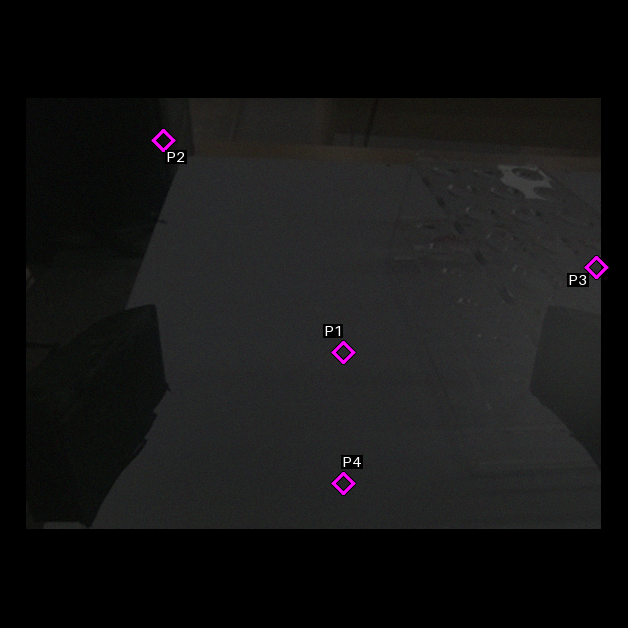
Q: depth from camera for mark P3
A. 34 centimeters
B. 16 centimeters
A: B
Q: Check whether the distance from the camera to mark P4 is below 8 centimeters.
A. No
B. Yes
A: A
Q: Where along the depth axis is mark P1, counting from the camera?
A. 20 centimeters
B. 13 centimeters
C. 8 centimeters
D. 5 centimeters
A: A
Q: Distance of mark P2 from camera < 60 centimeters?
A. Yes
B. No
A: B
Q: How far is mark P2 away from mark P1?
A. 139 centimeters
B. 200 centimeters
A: A
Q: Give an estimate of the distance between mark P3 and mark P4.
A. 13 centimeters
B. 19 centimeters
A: A
